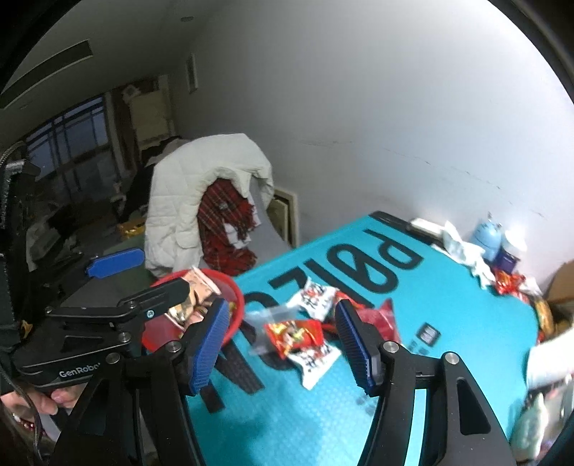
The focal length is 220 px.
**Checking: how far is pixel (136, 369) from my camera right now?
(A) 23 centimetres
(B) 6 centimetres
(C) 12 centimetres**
B

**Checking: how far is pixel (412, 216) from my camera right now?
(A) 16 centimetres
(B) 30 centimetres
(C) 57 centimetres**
C

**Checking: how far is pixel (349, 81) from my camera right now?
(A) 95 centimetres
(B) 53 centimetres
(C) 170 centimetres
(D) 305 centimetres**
B

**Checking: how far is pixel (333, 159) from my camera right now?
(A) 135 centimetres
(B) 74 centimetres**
B

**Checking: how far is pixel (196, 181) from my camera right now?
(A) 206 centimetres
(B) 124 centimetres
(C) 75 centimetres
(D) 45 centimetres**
C

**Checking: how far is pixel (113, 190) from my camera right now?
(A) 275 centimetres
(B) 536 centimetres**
A

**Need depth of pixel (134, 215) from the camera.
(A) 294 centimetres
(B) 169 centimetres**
B

